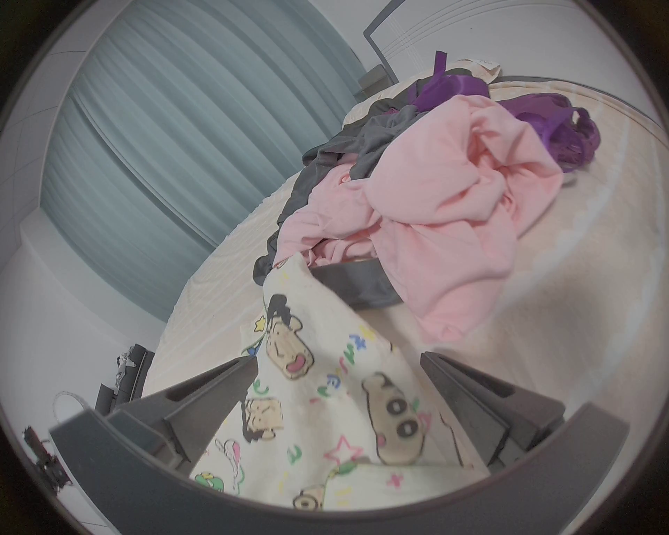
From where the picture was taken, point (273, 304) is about 0.13 m away.
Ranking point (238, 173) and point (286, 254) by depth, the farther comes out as point (238, 173).
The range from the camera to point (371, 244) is 0.16 m.
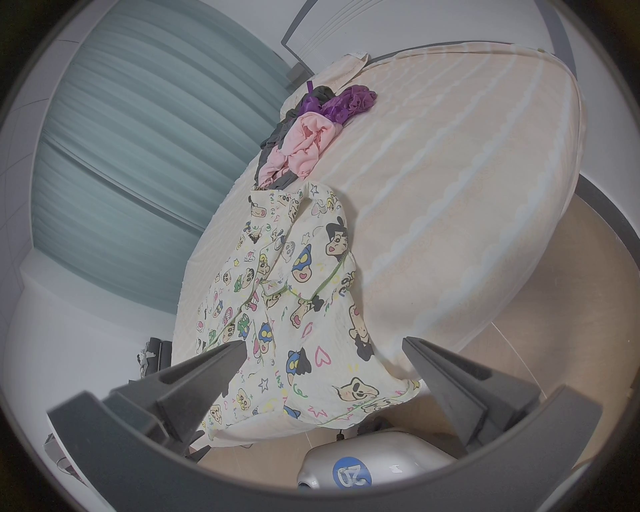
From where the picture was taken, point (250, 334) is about 0.29 m away.
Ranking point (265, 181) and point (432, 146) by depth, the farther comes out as point (265, 181).
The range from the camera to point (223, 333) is 0.36 m.
